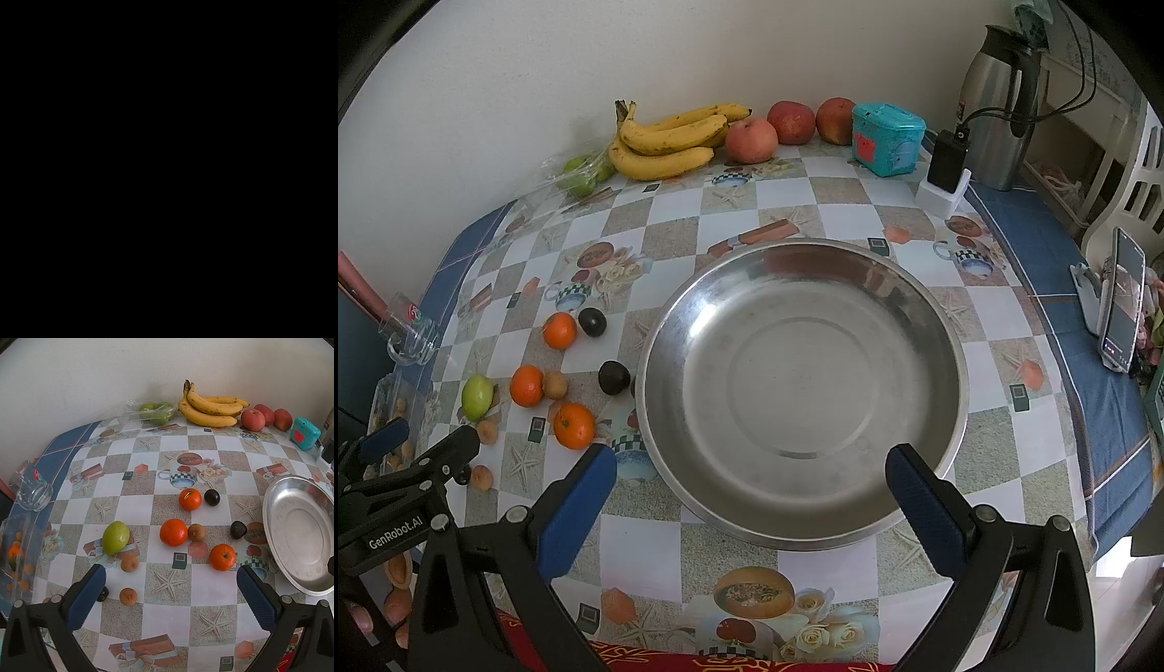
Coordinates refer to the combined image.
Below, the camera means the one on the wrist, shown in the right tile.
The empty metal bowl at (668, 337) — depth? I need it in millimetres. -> I'd estimate 242 millimetres.
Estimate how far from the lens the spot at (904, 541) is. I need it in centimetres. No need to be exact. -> Estimated at 17 centimetres.
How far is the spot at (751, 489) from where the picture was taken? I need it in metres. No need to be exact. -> 0.20 metres or so.
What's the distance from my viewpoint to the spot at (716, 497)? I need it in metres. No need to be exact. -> The depth is 0.19 metres.
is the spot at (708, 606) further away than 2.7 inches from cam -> Yep
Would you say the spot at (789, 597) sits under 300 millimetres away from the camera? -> Yep
